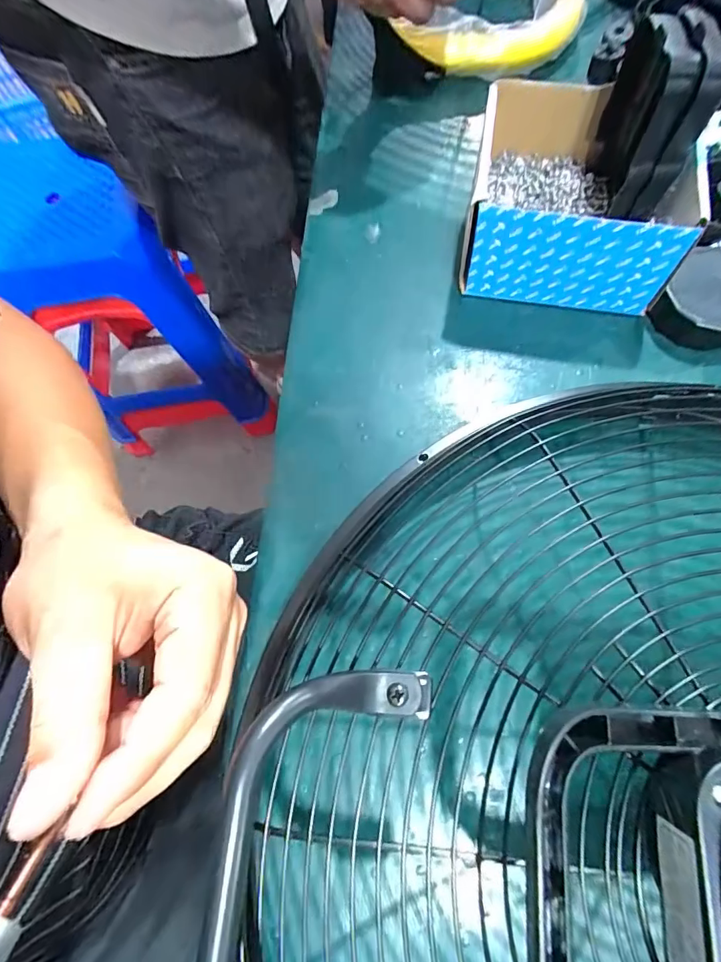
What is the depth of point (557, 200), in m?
0.262
